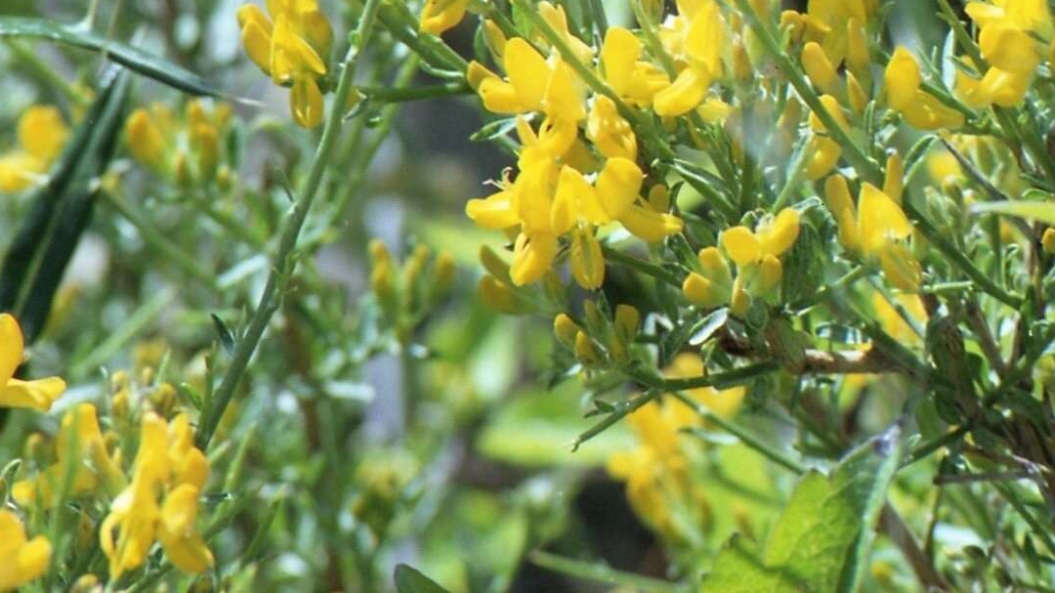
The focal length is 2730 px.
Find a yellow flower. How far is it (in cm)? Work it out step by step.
Location: (159, 500)
Edge pixels: (137, 567), (181, 412)
Apparent size = sqrt((181 - 137)^2 + (567 - 412)^2) = 161 px
Real size: about 1.9 cm
Depth = focal length * real size / apparent size = 2730 * 1.9 / 161 = 32.2 cm
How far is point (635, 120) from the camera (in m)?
0.334
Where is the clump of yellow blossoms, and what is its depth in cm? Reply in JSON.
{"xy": [291, 44], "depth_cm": 34.4}
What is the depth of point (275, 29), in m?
0.345
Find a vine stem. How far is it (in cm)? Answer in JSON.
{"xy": [344, 75], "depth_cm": 33.5}
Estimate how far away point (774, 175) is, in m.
0.342
